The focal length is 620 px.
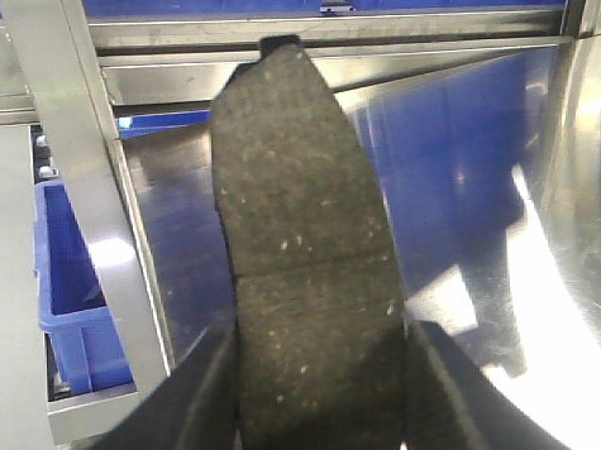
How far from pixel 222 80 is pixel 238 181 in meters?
0.529

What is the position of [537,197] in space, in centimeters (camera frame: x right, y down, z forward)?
(19.3, -2.2, 50.1)

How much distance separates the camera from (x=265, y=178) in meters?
0.115

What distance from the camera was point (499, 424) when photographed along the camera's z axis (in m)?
0.083

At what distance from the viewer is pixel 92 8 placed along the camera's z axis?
665mm

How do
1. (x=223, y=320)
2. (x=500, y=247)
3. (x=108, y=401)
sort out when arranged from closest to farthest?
(x=223, y=320)
(x=500, y=247)
(x=108, y=401)

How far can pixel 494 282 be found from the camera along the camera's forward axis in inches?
16.80

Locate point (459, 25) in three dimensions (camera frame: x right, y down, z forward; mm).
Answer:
(190, -238, 731)

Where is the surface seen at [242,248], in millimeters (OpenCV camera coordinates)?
(-11, 4, 117)

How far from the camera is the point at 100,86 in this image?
0.574 meters

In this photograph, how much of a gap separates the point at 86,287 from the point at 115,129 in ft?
1.679

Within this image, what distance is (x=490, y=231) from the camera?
469 mm

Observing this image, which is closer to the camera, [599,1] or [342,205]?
[342,205]

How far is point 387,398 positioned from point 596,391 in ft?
0.942

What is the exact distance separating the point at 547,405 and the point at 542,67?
0.462 m

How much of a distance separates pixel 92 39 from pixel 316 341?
22.02 inches

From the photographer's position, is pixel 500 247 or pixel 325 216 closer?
pixel 325 216

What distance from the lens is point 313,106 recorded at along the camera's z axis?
0.390 ft

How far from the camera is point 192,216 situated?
0.504m

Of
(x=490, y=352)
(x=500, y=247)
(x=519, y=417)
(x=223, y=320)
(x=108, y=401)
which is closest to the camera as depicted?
(x=519, y=417)

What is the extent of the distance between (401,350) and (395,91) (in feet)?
1.896

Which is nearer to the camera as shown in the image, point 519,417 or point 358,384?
point 519,417

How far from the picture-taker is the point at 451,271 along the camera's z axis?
43.7 centimetres
